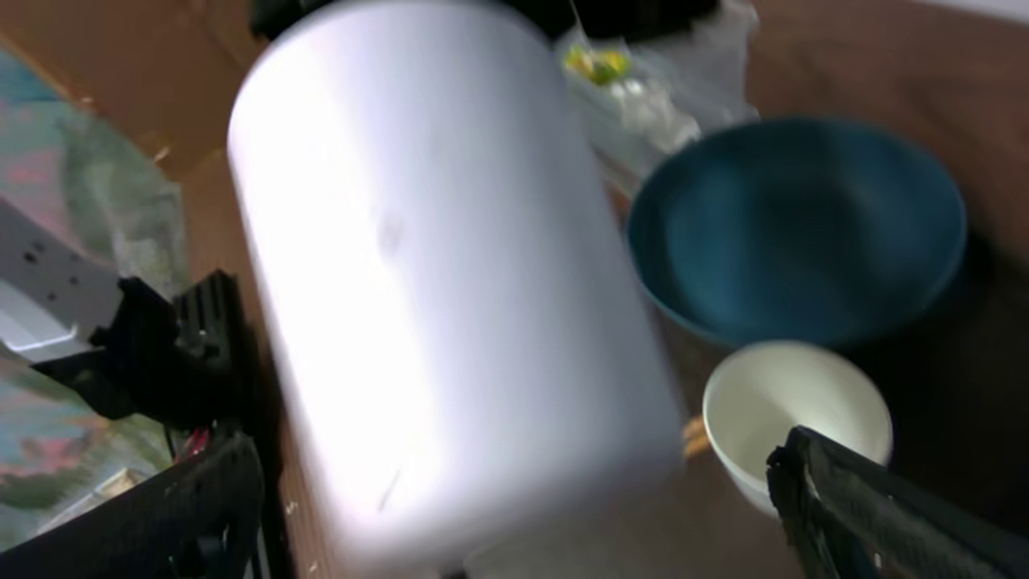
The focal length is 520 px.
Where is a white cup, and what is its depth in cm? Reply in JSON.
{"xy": [783, 385], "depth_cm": 24.9}
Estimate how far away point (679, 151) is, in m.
0.410
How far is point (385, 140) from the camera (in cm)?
9.0
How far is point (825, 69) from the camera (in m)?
0.472
